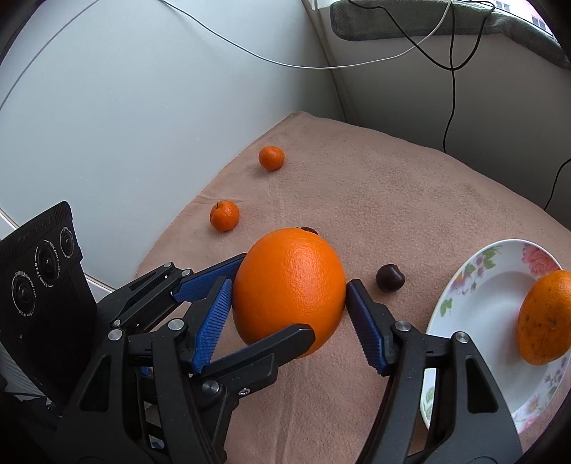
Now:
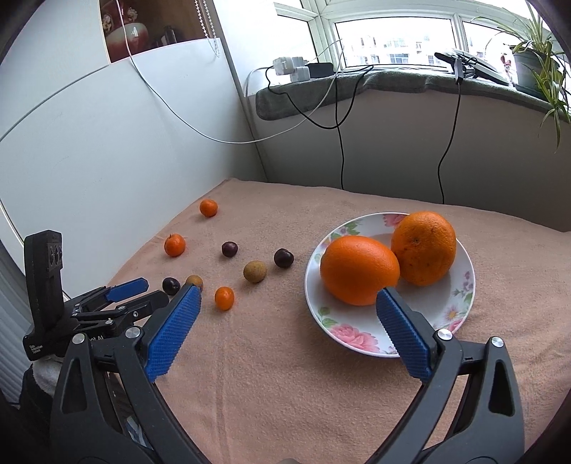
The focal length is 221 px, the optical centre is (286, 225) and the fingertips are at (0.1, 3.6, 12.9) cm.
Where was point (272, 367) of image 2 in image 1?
[348, 431]
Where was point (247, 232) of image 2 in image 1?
[332, 210]
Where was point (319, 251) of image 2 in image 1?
[449, 295]
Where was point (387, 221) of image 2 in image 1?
[525, 254]
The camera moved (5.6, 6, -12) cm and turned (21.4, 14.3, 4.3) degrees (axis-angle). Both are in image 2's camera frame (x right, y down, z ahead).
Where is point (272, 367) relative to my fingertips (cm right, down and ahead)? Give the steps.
Same point in image 1: (348, 431)
Lens distortion: too large to triangulate
Depth ~ 17.6 cm
Right of the camera ~ -1.4 cm
Down from the camera ~ 13.4 cm
Offset = (right, down, depth) - fingertips = (-1.4, 13.4, 17.6) - (0.1, 3.6, 12.9) = (-1.5, 9.8, 4.7) cm
If I closed now, would that point be between the fingertips? no
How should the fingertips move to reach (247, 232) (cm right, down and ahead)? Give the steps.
Same point in image 1: (332, 210)
Lens distortion: small
With the camera's turn undone = (332, 210) rotated by (-21.4, -14.3, -4.3) degrees = (278, 293)
Parallax in y = 293 - 232 = 61 px
Pixels from centre = 293 - 225 = 68 px
Depth = (focal length * move down - pixels from centre * move ahead) / parallax = (221 * 6 - 68 * (-12)) / 61 = (1326 - (-816)) / 61 = 2142 / 61 = 35.1 cm
Right of the camera = (x - centre x) * depth / focal length = (247 - 286) * 35.1 / 221 = -6.2 cm
Down from the camera = (y - centre y) * depth / focal length = (232 - 225) * 35.1 / 221 = 1.1 cm
Offset = (right, down, depth) - fingertips = (-6.2, 1.1, 35.1) - (0.1, 3.6, 12.9) = (-6.3, -2.5, 22.2) cm
If I closed now, would that point be between the fingertips? no
